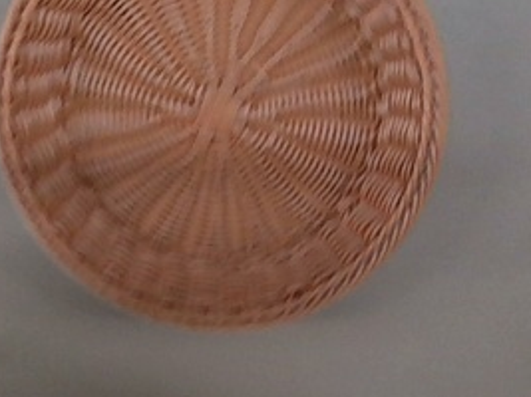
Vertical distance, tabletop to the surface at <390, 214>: 2 inches
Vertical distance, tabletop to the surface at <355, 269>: 2 inches
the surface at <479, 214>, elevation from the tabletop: 0 inches
